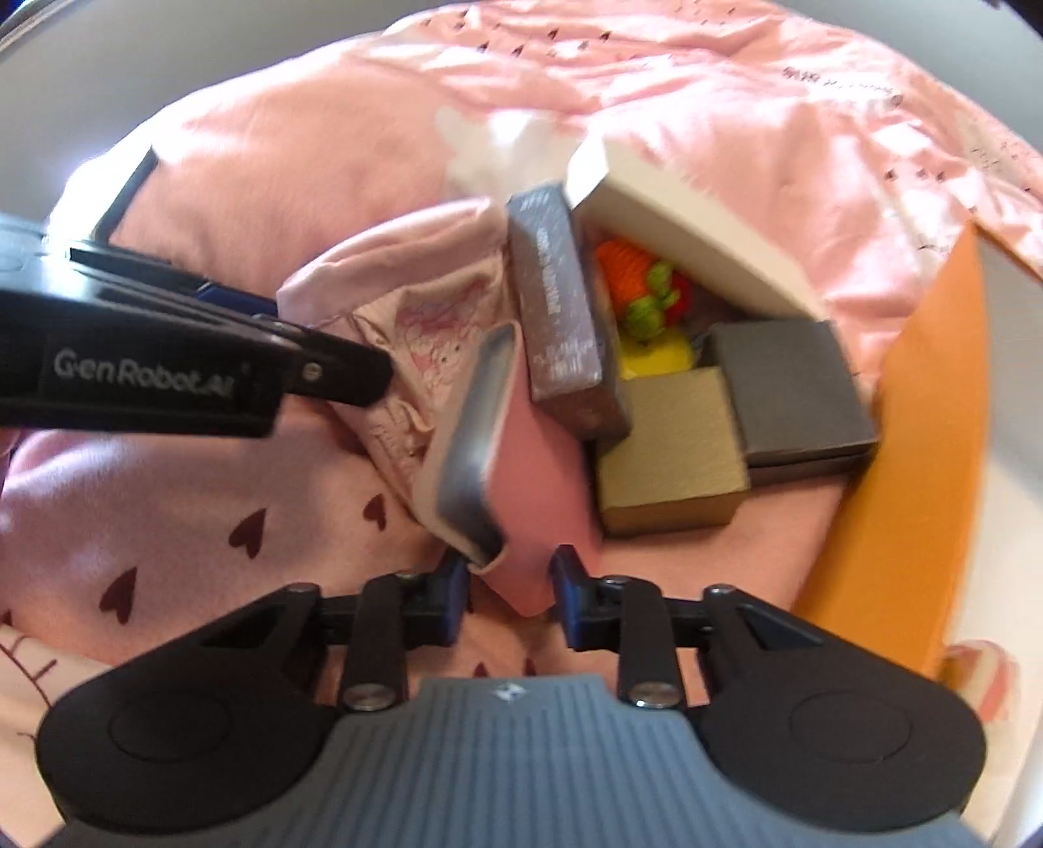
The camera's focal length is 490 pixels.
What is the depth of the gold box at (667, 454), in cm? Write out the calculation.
Real size ≈ 6.4 cm
Endpoints: (657, 375), (678, 529)
Size in pixels = √((678 - 657)² + (529 - 375)²) = 155 px
Distance = focal length · real size / size in pixels = 490 · 6.4 / 155 = 20.2 cm
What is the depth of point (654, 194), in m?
0.18
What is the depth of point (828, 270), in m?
0.25
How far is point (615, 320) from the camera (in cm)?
21.8
